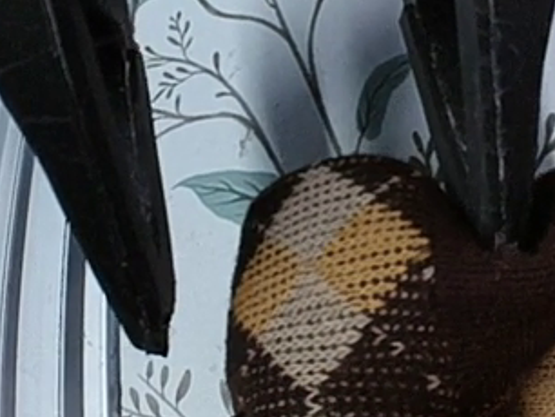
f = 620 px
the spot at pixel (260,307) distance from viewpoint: 92 mm
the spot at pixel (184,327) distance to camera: 150 mm
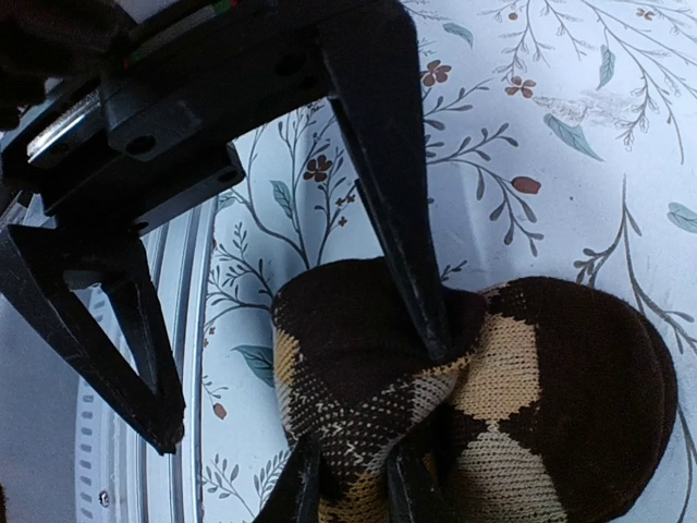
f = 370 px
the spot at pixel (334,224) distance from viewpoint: 157 mm
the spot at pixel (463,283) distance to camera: 124 mm
